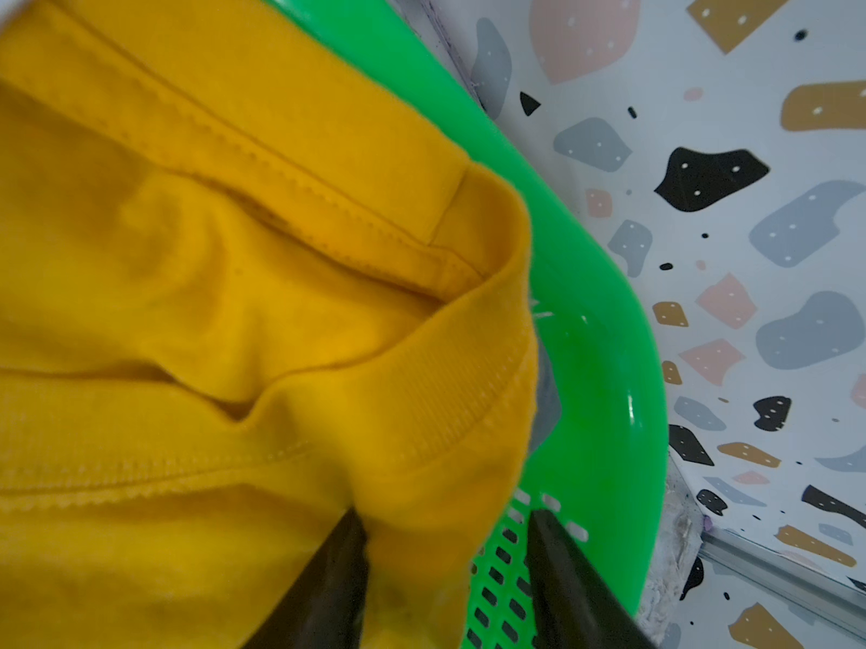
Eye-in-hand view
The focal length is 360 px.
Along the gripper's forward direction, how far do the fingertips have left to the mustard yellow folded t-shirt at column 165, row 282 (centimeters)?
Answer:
~0.6 cm
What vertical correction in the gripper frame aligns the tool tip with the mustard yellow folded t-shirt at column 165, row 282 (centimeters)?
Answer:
Up by 6.2 cm
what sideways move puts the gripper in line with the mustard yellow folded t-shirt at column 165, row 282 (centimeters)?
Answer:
Left by 5.9 cm
